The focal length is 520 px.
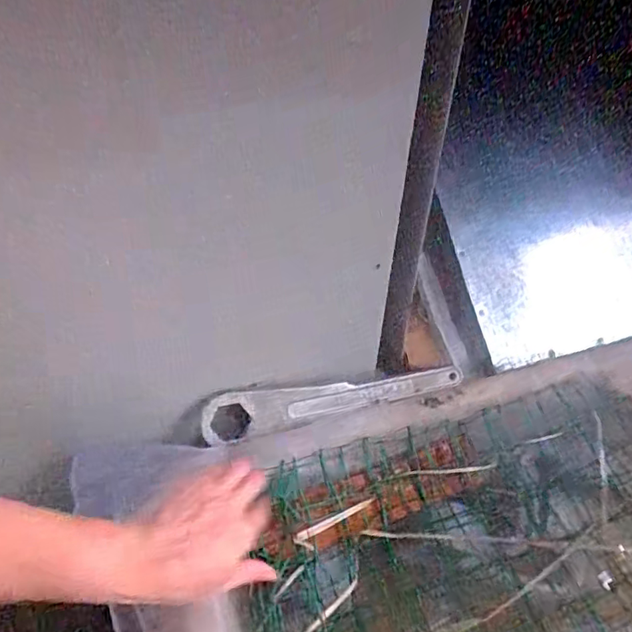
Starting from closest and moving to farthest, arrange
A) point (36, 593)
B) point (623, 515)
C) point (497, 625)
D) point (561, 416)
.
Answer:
point (36, 593), point (497, 625), point (623, 515), point (561, 416)

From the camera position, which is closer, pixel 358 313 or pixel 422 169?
pixel 422 169

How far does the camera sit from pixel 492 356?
2.311 ft

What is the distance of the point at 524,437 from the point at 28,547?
554mm

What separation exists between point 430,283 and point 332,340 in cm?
14.5

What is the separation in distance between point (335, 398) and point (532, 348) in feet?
0.96

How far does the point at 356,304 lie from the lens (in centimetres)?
62.2

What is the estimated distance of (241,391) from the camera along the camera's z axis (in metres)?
0.63

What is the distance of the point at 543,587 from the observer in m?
0.56

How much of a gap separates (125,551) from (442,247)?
46.9 centimetres

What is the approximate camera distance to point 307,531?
54.5cm

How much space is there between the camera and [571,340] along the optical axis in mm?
746

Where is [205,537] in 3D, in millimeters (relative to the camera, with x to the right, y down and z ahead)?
(-83, 168, 397)

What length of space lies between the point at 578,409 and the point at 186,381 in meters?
0.50

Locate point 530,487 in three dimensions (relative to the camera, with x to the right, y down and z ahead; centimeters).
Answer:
(25.9, 20.7, 63.2)

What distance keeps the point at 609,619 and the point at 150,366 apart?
21.63 inches

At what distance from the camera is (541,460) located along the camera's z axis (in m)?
0.65

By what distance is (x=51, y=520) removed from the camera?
361 millimetres

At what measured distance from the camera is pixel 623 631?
0.53 metres

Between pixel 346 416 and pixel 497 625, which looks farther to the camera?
pixel 346 416

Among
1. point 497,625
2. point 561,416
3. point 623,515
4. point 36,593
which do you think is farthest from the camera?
point 561,416

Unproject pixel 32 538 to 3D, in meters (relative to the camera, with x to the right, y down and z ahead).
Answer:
(-0.190, 0.149, 0.351)

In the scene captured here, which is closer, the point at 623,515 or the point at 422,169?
the point at 422,169
